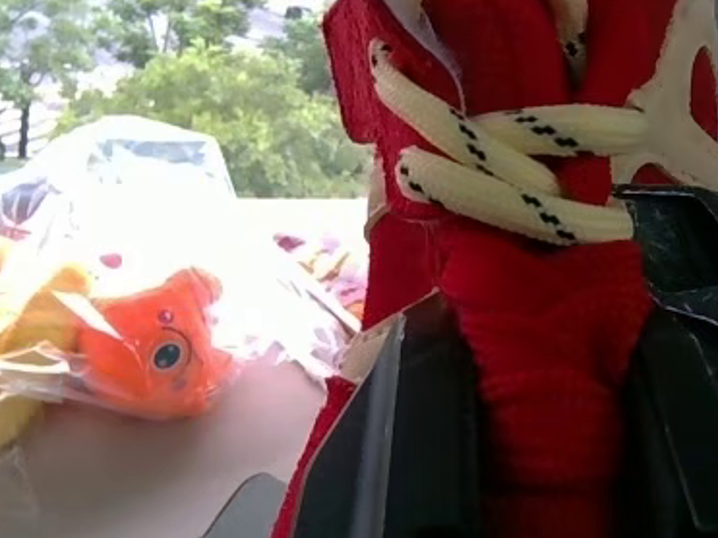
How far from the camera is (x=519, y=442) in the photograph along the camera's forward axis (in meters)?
0.068

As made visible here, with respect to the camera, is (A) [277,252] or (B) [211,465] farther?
(A) [277,252]

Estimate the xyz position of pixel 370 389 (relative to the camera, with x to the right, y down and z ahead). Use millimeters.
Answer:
(1, 11, 70)

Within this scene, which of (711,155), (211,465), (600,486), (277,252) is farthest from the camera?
(277,252)

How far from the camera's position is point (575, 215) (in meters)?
0.074

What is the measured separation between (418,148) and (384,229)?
0.052 feet

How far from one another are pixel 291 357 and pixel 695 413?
16.24 inches

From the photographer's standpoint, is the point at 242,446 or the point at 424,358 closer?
the point at 424,358

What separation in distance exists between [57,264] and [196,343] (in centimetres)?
7.4

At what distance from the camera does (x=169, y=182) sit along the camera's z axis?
499 millimetres

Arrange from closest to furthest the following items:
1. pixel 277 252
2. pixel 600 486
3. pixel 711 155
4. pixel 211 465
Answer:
pixel 600 486
pixel 711 155
pixel 211 465
pixel 277 252

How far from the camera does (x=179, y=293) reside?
1.272 ft

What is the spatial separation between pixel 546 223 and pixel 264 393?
376 mm

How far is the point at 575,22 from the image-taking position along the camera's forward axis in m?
0.082

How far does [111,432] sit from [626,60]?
1.150ft

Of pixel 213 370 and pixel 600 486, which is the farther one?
pixel 213 370

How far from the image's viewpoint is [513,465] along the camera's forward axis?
0.067 m

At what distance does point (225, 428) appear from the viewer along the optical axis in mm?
406

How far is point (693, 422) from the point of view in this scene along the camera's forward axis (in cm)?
6.2

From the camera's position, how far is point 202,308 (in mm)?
405

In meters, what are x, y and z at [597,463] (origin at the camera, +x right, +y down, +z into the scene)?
(0.021, 0.017, 0.066)

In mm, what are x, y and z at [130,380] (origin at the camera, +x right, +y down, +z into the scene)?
(-108, 53, 381)
